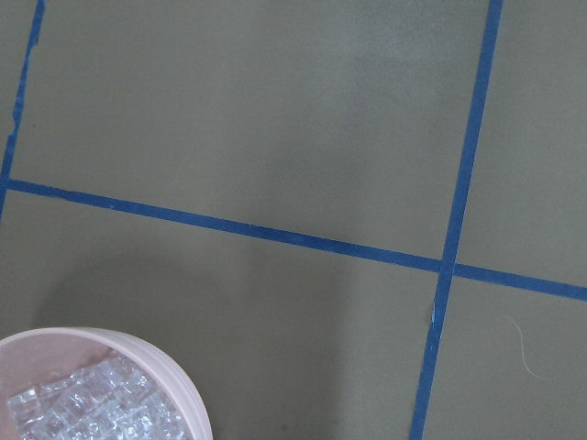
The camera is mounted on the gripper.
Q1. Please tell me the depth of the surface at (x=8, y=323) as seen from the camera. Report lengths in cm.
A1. 38.8 centimeters

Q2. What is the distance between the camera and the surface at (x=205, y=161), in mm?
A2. 369 millimeters

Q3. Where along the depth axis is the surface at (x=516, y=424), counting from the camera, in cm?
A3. 32.5 centimeters

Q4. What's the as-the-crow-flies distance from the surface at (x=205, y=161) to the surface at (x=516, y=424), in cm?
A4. 32.7 centimeters

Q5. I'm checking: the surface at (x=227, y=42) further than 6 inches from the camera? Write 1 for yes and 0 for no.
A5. 1

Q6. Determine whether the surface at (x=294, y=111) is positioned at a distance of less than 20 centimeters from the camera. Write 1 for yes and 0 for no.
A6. 0

